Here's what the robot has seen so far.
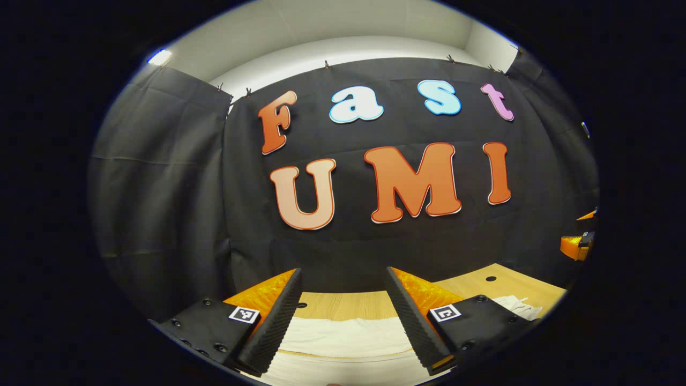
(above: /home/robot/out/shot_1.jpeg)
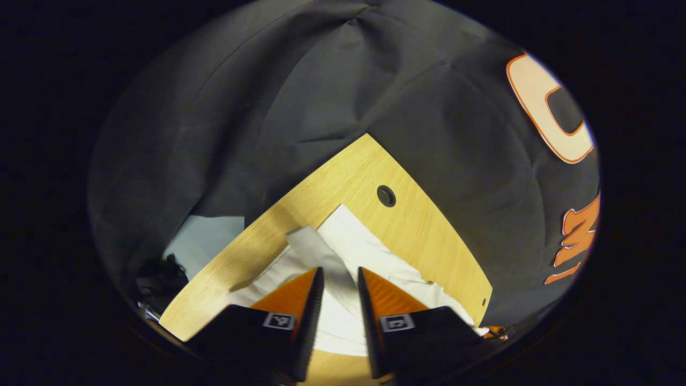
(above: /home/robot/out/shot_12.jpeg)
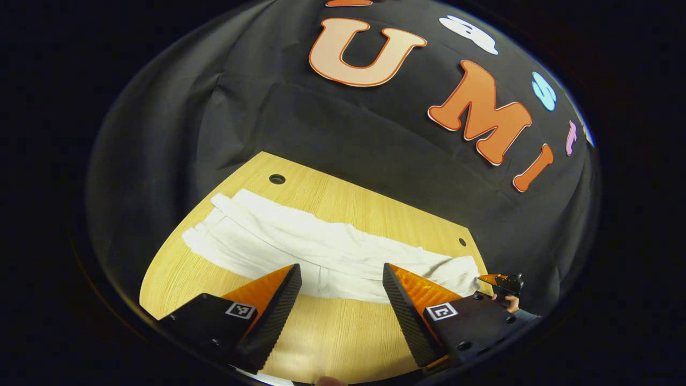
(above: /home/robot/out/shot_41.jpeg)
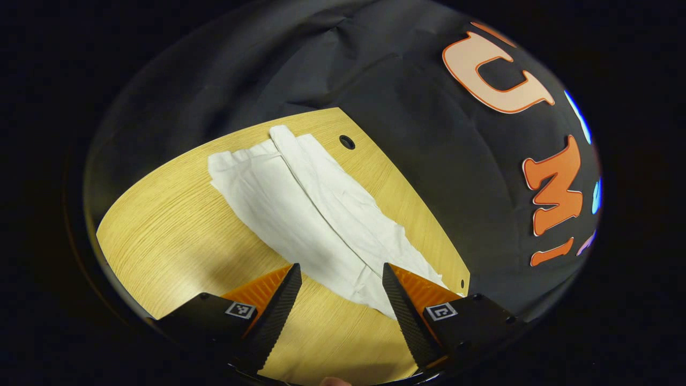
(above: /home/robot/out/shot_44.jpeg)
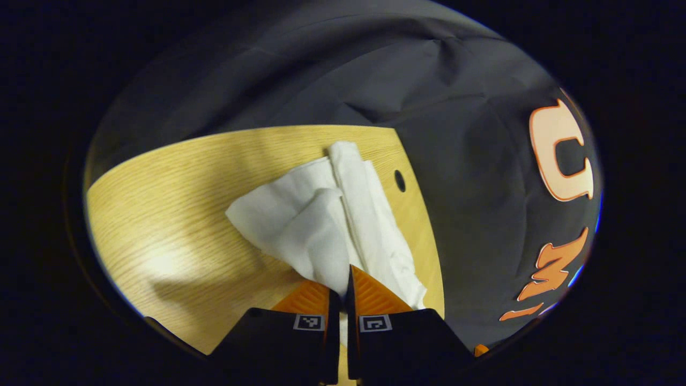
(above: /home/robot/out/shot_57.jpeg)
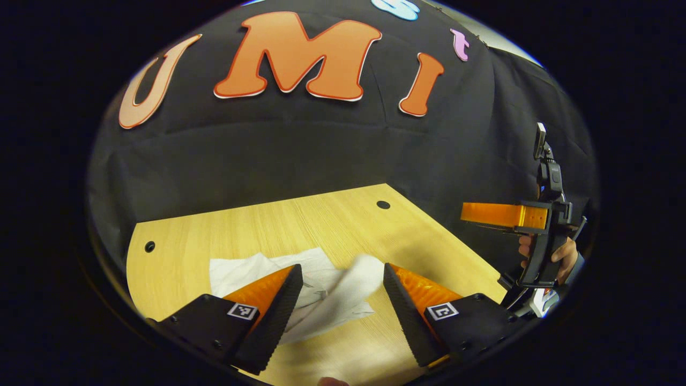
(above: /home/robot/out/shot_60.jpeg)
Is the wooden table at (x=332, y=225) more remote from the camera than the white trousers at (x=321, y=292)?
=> Yes
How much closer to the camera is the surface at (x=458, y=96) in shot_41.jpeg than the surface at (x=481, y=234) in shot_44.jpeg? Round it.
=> 20 cm
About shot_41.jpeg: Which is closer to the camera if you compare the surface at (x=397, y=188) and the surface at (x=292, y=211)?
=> The surface at (x=292, y=211)
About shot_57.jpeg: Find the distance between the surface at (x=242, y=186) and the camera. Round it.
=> 11 cm
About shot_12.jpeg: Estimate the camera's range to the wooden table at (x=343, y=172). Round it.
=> 34 cm
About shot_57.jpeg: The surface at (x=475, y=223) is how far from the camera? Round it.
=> 40 cm
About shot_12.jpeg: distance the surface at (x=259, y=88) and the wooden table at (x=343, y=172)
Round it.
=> 28 cm
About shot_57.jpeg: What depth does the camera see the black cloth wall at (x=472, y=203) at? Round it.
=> 39 cm
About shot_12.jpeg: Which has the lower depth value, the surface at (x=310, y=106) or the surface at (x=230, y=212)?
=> The surface at (x=310, y=106)
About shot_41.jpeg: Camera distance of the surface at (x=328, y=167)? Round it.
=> 66 cm
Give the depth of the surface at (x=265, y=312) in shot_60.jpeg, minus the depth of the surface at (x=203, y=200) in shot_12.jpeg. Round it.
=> -49 cm
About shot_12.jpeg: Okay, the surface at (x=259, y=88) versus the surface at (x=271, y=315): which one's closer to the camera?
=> The surface at (x=271, y=315)
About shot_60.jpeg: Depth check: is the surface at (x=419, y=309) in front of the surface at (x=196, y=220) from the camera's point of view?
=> Yes
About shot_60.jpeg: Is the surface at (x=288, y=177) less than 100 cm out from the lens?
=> Yes
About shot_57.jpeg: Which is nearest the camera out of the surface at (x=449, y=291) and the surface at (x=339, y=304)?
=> The surface at (x=339, y=304)
